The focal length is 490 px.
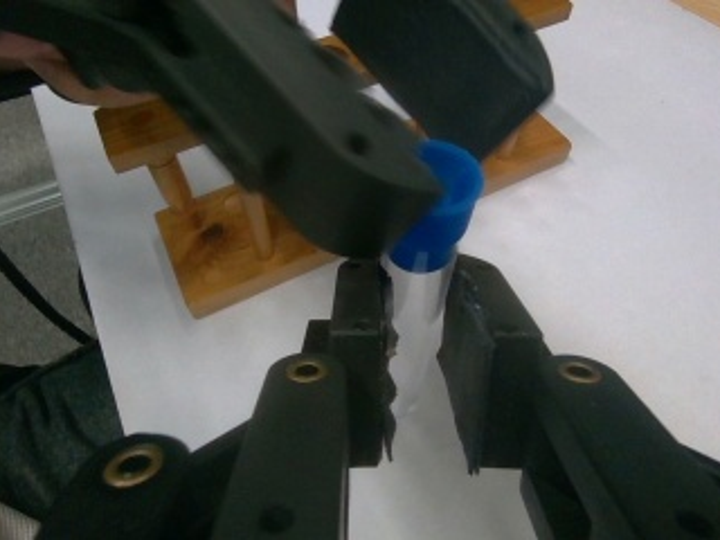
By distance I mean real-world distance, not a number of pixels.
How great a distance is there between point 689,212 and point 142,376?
0.31 meters

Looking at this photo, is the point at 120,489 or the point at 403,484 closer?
the point at 120,489

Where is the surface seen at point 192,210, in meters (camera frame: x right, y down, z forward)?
(-0.087, -0.031, 0.255)

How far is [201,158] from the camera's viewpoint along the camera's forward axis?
0.32 metres

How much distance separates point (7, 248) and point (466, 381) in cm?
130.1

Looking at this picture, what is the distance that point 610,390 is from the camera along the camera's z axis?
66 mm

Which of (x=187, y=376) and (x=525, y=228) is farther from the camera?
(x=525, y=228)

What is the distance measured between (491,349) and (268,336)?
18.1cm

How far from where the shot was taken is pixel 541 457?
0.07m

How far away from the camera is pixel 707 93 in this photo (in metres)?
0.34

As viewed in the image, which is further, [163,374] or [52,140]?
[52,140]

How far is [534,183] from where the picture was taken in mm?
296

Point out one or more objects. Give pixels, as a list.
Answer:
- blue cap (442, 208)

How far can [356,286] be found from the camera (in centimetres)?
8.5

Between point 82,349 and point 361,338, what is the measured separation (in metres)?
0.33

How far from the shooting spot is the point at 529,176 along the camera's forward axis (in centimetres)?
29.7

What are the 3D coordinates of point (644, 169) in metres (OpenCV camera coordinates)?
(0.177, -0.062, 0.300)

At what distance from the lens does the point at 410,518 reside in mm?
193
